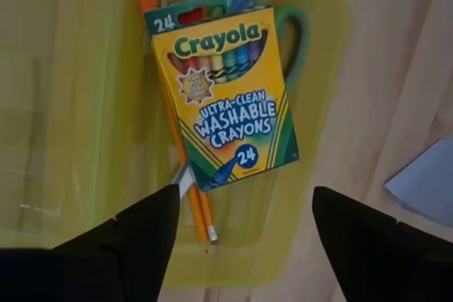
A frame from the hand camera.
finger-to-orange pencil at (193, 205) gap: 11 centimeters
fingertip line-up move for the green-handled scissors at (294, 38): Right by 4 centimeters; up by 7 centimeters
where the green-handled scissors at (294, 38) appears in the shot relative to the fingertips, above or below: Above
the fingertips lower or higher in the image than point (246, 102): Lower
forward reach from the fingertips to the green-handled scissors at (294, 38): 12 centimeters
